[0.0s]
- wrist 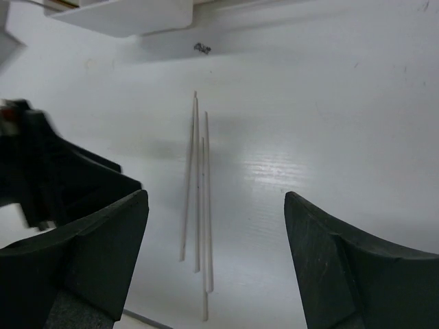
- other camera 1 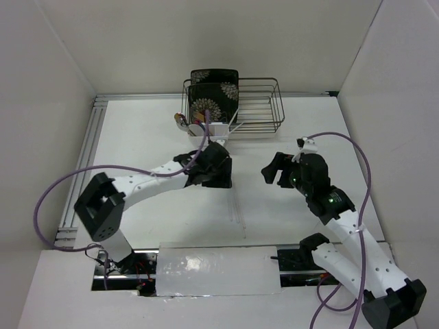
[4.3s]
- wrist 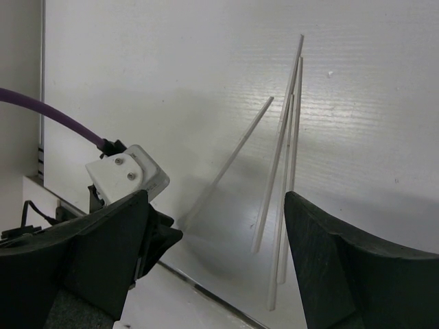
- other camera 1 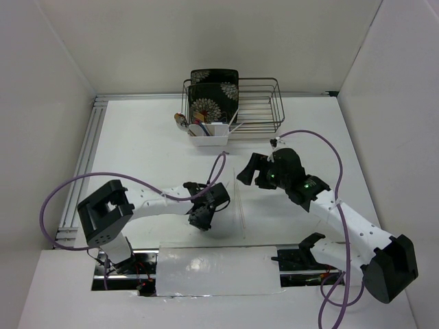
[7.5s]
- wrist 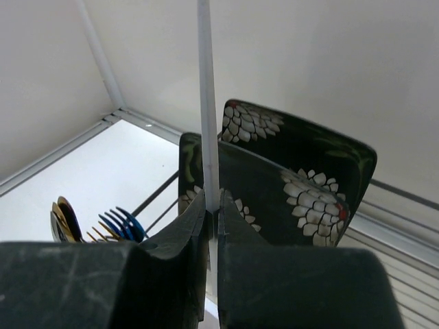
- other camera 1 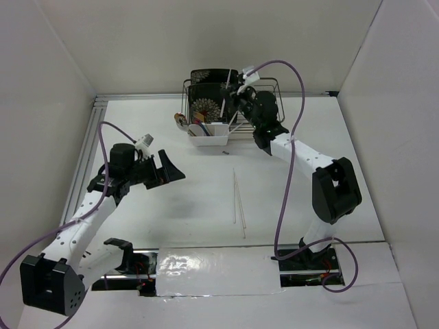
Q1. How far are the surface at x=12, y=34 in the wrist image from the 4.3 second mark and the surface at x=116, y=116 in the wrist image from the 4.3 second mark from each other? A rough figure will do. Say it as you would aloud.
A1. three hundred ninety-nine millimetres

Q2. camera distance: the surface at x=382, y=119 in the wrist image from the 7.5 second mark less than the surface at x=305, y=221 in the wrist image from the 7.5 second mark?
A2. nope

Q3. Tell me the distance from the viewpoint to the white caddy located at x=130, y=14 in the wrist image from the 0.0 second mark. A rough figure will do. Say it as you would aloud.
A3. three hundred six millimetres

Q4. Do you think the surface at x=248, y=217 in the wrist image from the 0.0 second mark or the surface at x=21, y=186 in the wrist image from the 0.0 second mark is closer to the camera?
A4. the surface at x=21, y=186 in the wrist image from the 0.0 second mark

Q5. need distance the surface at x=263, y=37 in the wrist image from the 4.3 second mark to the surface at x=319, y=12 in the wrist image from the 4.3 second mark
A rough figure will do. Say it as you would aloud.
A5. fifty-nine millimetres

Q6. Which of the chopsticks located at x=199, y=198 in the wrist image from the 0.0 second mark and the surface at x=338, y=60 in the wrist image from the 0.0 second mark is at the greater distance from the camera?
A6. the chopsticks located at x=199, y=198 in the wrist image from the 0.0 second mark

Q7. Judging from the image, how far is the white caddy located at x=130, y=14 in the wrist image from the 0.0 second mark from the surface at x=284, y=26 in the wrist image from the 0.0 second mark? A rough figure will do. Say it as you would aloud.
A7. one hundred eighty-four millimetres

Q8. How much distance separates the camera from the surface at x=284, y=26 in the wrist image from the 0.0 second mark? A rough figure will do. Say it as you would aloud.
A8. three hundred thirty-two millimetres

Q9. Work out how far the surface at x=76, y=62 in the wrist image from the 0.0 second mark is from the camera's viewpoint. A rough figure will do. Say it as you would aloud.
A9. four hundred ninety-six millimetres

